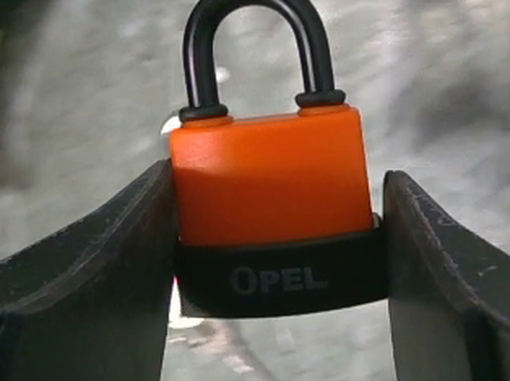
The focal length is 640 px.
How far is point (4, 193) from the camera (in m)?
0.299
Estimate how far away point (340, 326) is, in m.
0.219
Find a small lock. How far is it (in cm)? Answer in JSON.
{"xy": [281, 239], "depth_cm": 13.3}
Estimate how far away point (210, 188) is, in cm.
13.4
